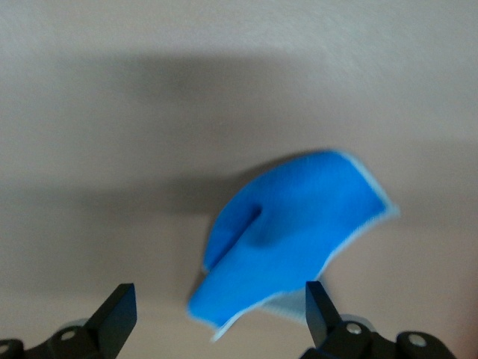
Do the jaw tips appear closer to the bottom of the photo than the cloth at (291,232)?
yes
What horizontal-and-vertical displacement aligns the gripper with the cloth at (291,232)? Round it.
5 centimetres right and 1 centimetre up
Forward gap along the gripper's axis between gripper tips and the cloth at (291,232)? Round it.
7 centimetres
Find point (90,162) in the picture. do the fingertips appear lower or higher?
lower
